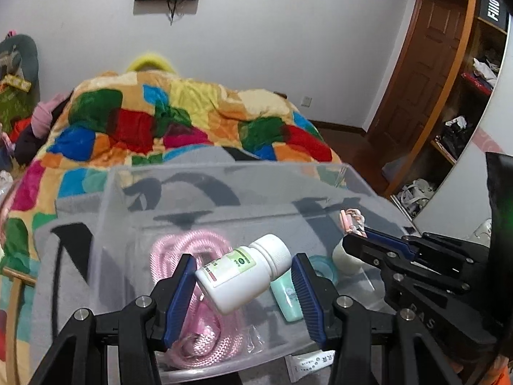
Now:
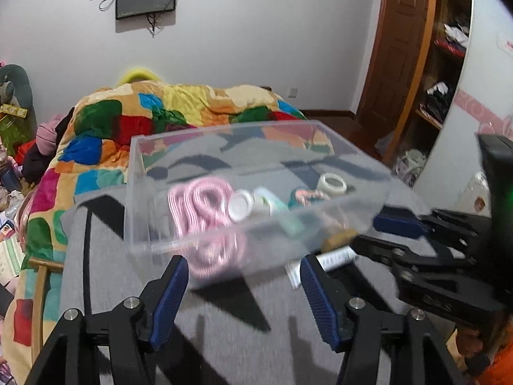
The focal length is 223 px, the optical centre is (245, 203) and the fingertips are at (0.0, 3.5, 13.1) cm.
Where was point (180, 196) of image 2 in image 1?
[168, 253]
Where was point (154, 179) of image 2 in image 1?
[140, 209]
